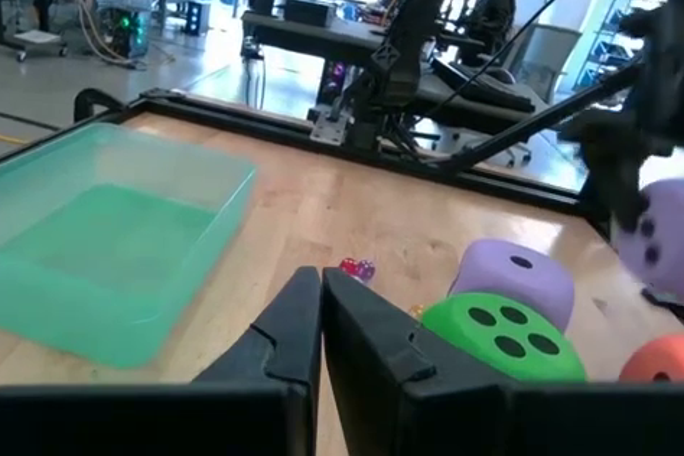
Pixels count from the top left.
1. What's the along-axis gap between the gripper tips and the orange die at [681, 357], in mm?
About 146 millimetres
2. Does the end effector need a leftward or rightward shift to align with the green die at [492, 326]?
Right
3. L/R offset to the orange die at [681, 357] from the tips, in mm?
246 millimetres to the right
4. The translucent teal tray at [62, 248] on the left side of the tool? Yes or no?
Yes
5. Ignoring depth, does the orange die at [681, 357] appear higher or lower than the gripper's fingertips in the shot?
Lower
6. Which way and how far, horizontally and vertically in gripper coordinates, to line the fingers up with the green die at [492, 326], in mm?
119 millimetres to the right, then 110 millimetres down
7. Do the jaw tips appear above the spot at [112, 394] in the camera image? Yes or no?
Yes
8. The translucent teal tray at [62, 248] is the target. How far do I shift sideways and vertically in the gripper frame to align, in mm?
195 millimetres to the left, then 119 millimetres down
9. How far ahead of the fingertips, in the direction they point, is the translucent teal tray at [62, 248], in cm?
About 26.5 centimetres
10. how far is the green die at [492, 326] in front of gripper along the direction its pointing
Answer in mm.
About 140 millimetres
